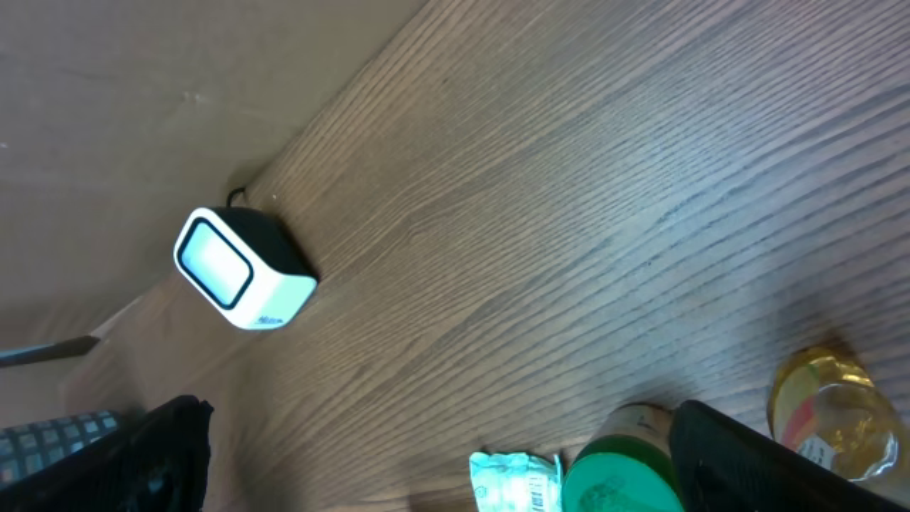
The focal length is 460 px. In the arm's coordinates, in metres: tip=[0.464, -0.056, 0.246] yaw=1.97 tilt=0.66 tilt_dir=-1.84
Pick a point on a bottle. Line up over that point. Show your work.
Bottle: at (835, 424)
Going straight down, the gripper lands at: (650, 295)
Gap right in the image ≈ 0.087 m
Gap up in the image ≈ -0.042 m
Image right, in the arm's axes = (cos(yaw), sin(yaw)) = (cos(1.97), sin(1.97)) = (-0.389, 0.921)
Image up, in the arm's axes = (-sin(yaw), cos(yaw)) = (-0.921, -0.389)
Move = gap right × image right + gap up × image up = 0.087 × (-0.389, 0.921) + (-0.042) × (-0.921, -0.389) = (0.005, 0.096) m
Goal = tip + move = (0.464, -0.056) + (0.005, 0.096) = (0.469, 0.040) m
Distance to move = √(0.005² + 0.096²) = 0.096 m
Lined up before moving (within 0.02 m)? 0.096 ≥ 0.02, so no
